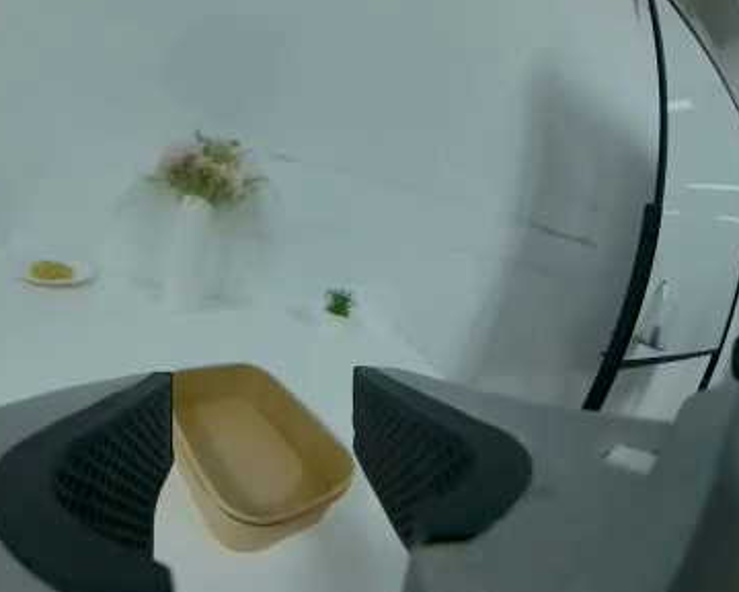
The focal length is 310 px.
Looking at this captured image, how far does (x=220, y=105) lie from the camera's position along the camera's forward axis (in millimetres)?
466

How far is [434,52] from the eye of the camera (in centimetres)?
59.4

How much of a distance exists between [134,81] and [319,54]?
1.277 ft

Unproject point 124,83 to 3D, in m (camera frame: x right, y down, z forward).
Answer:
(-0.454, -0.399, 0.372)

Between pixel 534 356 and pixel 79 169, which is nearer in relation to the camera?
pixel 79 169

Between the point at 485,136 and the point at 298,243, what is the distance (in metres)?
0.518

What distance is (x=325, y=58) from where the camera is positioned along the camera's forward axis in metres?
0.511

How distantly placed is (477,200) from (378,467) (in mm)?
753

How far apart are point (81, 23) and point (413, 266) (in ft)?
3.029

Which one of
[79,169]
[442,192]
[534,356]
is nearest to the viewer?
[79,169]

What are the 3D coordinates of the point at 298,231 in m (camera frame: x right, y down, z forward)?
(-0.139, -0.128, 0.608)

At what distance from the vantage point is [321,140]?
56.4 centimetres

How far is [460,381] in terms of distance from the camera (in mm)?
913

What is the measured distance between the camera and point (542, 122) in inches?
30.18

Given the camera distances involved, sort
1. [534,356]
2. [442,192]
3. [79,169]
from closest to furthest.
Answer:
[79,169] → [442,192] → [534,356]

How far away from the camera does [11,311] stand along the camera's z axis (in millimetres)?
259

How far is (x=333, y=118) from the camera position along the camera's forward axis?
0.558 metres

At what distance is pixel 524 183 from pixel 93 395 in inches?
36.49

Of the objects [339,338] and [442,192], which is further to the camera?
[442,192]

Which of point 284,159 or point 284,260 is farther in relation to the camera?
point 284,260

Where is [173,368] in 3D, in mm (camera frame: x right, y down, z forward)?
(-240, 107, 352)

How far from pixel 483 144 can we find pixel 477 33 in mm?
284

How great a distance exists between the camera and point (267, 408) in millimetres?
320
